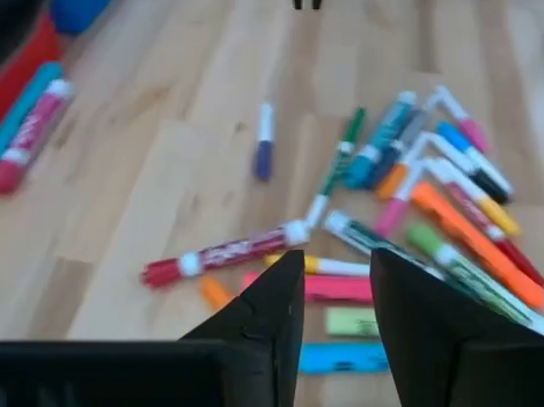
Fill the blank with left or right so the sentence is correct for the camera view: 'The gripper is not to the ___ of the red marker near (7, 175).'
Left.
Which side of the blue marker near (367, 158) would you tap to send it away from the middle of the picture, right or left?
Left.
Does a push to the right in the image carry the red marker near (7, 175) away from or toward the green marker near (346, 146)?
Toward.
